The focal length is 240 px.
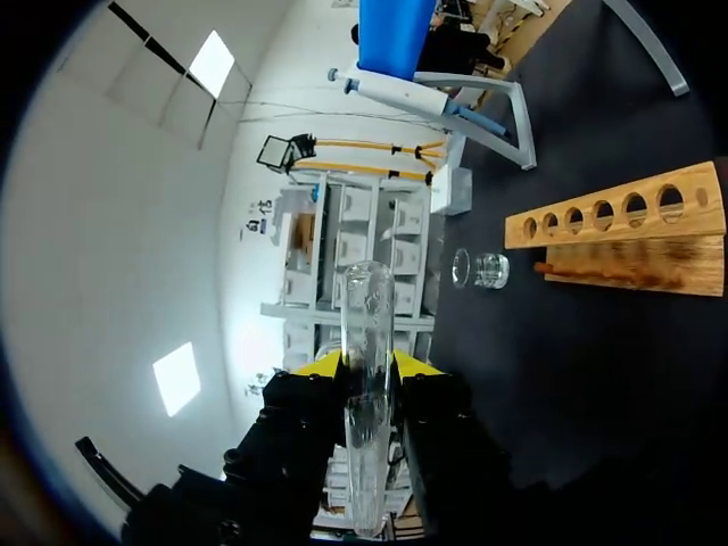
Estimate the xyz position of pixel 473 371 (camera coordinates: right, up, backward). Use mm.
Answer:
(211, -212, -417)

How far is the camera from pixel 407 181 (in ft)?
7.079

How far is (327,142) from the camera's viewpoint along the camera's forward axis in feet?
6.014

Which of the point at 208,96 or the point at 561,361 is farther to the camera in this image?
the point at 208,96

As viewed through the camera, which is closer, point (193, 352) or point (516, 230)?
point (516, 230)

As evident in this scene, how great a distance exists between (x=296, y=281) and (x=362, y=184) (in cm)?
101.6

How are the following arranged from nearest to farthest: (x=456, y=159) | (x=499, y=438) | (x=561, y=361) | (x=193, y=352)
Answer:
(x=561, y=361), (x=499, y=438), (x=456, y=159), (x=193, y=352)

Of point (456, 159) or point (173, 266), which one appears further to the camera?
point (173, 266)

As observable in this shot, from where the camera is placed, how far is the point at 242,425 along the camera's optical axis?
2.530 metres

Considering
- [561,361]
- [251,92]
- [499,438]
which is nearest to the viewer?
[561,361]

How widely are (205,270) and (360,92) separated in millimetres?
2569

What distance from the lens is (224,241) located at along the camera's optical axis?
7.623 ft

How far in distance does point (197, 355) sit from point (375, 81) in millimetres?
2794

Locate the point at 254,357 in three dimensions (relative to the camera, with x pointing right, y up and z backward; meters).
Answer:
(-1.341, -1.075, -2.434)

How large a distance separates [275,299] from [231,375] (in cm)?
130.2

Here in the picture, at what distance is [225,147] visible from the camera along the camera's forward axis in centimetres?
209.6

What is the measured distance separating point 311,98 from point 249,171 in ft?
3.591

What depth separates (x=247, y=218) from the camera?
230.8 cm

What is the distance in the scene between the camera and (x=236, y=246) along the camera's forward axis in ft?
7.643

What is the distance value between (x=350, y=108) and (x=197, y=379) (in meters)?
3.343

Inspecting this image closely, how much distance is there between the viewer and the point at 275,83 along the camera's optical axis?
2185 mm

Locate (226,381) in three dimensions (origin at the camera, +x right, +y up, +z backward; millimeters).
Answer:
(-1851, -1510, -2464)

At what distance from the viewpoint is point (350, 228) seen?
198.4cm
